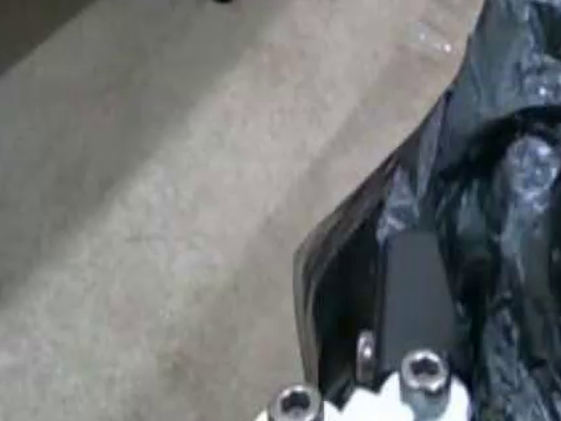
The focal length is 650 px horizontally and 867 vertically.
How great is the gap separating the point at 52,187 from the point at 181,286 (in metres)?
0.135

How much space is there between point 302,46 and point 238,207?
0.621ft

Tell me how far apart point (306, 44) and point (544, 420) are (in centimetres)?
62.9

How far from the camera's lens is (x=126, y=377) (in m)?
0.480

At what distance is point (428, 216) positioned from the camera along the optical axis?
0.125m

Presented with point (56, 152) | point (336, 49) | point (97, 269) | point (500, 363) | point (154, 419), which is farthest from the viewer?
point (336, 49)

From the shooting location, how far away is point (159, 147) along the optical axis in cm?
60.8

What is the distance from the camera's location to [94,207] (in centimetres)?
56.8

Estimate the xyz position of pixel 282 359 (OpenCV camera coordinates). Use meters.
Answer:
(0.003, 0.082, 0.487)

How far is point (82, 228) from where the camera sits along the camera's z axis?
55.5cm

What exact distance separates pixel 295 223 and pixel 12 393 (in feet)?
0.737

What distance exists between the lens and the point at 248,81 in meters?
0.663

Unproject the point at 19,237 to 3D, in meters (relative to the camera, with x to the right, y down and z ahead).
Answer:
(-0.195, 0.016, 0.548)

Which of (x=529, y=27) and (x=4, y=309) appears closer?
(x=529, y=27)

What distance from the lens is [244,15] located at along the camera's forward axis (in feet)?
2.385

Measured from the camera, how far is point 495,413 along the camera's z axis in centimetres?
9.4

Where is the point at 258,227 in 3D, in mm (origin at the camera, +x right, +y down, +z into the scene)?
(-16, 10, 557)

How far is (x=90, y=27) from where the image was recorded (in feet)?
2.302

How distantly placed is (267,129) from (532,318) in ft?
1.751

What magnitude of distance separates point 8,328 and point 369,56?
38.9cm

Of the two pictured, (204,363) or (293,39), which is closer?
(204,363)

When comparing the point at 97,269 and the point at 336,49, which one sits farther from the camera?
the point at 336,49

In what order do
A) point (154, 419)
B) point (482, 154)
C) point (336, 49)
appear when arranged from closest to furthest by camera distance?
point (482, 154) → point (154, 419) → point (336, 49)
